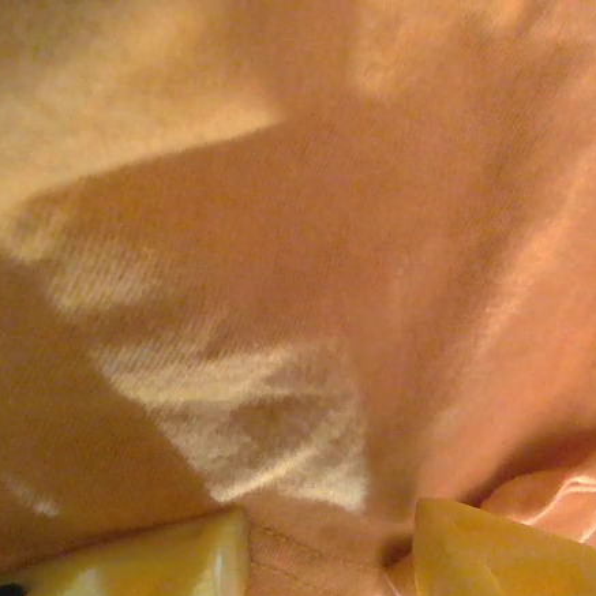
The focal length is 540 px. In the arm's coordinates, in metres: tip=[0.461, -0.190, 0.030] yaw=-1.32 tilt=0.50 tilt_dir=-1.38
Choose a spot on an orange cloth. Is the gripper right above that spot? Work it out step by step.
Orange cloth: pixel (321, 265)
Going straight down, the gripper lands at: (326, 526)
Error right in the image ≈ -0.001 m
Error up in the image ≈ 0.049 m
Image right, in the arm's axes = (cos(yaw), sin(yaw)) = (cos(-1.32), sin(-1.32)) = (0.248, -0.969)
Image up, in the arm's axes = (-sin(yaw), cos(yaw)) = (0.969, 0.248)
Move = error right × image right + error up × image up = -0.001 × (0.248, -0.969) + 0.049 × (0.969, 0.248) = (0.047, 0.013) m
Goal = tip + move = (0.461, -0.190) + (0.047, 0.013) = (0.508, -0.177) m
Distance to move = √(0.047² + 0.013²) = 0.049 m
Lined up (within 0.02 m)? 0.049 ≥ 0.02, so no
